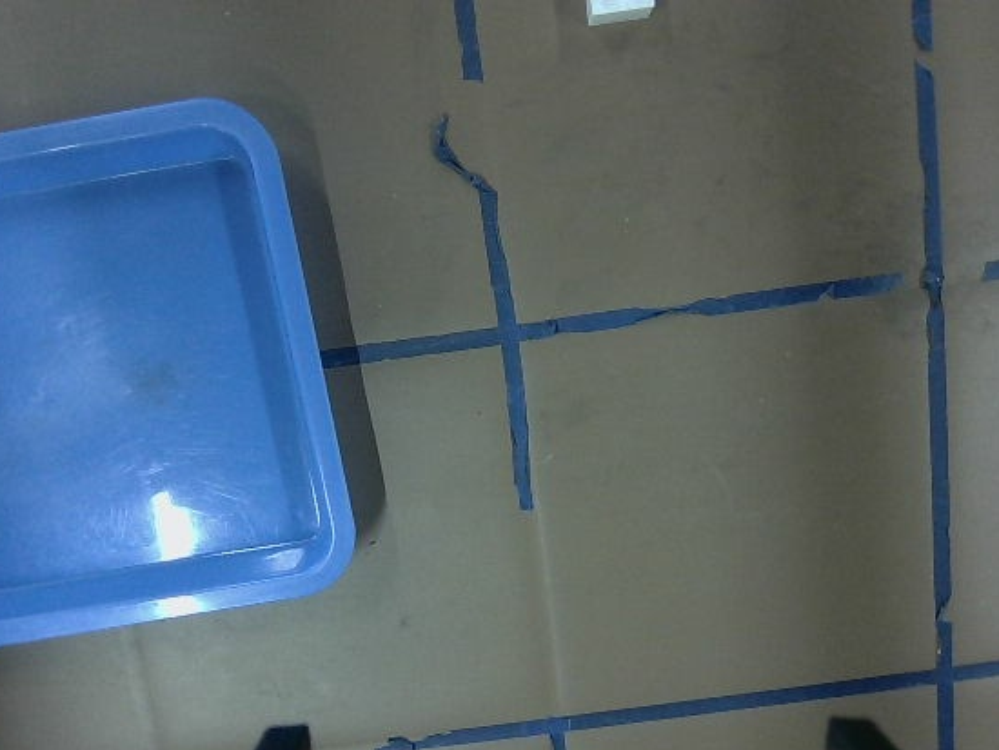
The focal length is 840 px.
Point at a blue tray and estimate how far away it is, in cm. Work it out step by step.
Location: (128, 458)
Edge pixels: (59, 124), (140, 620)
Size in pixels = sqrt((140 - 59)**2 + (620 - 124)**2) = 503 px
Actual size ~ 26.2 cm
Distance from the camera = focal length * actual size / size in pixels = 840 * 26.2 / 503 = 43.8 cm
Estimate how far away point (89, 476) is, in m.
0.48
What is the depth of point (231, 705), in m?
0.51
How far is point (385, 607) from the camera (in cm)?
50.0
